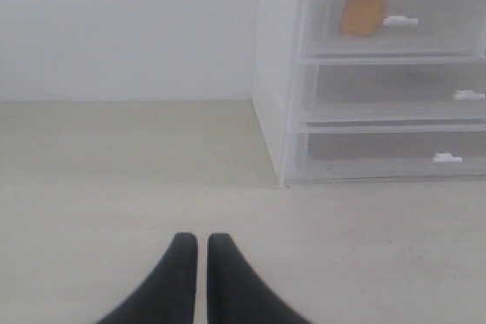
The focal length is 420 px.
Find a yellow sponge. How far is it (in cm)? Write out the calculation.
Pixel: (362, 9)
Opposite edges: (345, 6), (385, 10)
Apparent size = √((385 - 345)² + (10 - 6)²) = 40 px
Real size ≈ 3.8 cm
Depth = focal length · real size / apparent size = 420 · 3.8 / 40 = 39.9 cm
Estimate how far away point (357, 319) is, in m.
0.34
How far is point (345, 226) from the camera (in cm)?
43.5
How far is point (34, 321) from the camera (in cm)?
33.9
